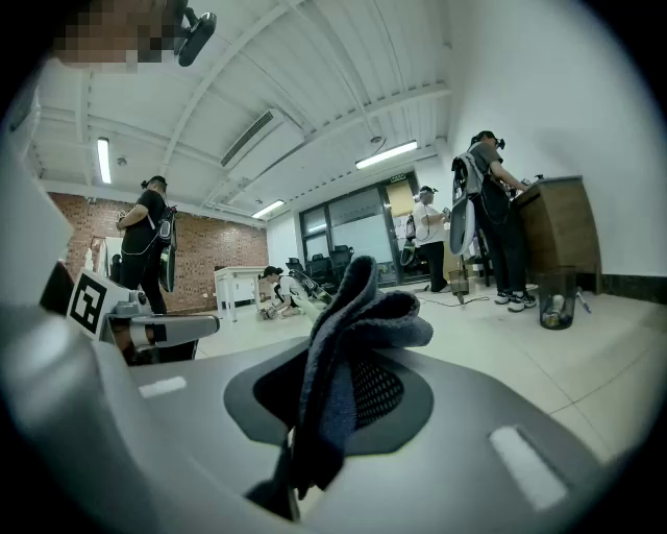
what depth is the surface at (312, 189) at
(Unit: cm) 408.6 centimetres
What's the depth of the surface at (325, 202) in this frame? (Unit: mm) 4475 millimetres
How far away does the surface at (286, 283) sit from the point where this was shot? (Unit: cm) 199.3 centimetres
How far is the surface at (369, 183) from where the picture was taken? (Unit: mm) 3775 millimetres
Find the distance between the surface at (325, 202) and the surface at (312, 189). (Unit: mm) 586 millimetres
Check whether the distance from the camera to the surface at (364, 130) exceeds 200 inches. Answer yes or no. no
